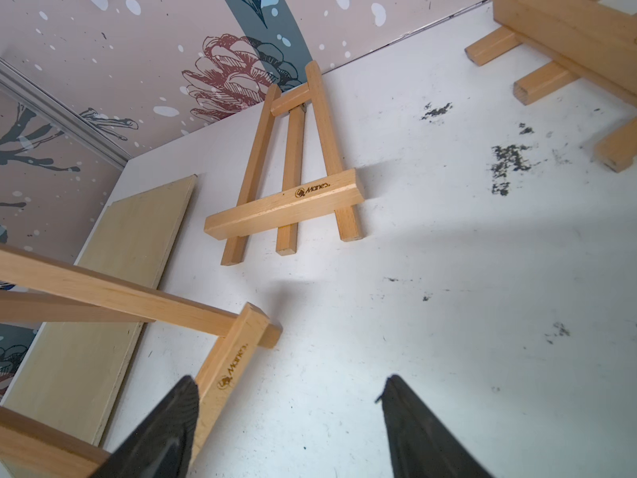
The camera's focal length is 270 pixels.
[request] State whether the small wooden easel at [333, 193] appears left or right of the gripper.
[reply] Right.
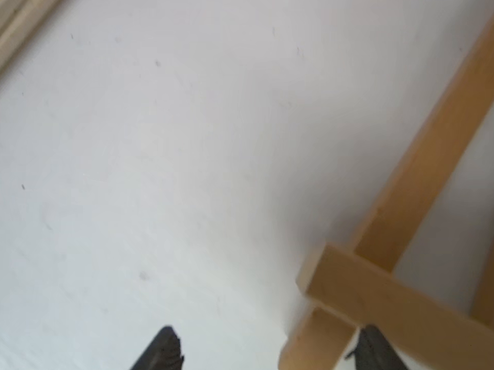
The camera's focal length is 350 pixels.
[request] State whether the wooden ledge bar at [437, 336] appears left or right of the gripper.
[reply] Right.
